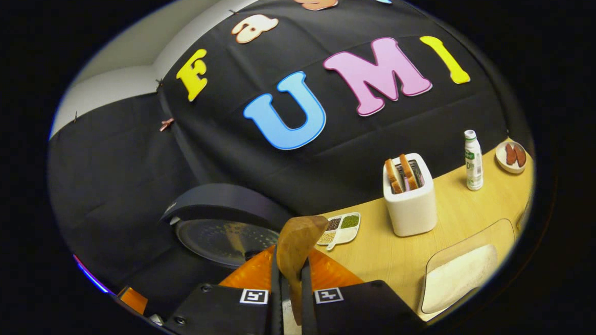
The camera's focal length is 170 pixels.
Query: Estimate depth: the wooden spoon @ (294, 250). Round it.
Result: About 9 cm from the camera.
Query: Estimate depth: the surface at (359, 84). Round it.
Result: About 53 cm from the camera.
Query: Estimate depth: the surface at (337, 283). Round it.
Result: About 7 cm from the camera.
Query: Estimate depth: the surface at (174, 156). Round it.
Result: About 72 cm from the camera.
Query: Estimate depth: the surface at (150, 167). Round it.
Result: About 71 cm from the camera.
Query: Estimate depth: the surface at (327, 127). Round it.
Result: About 63 cm from the camera.
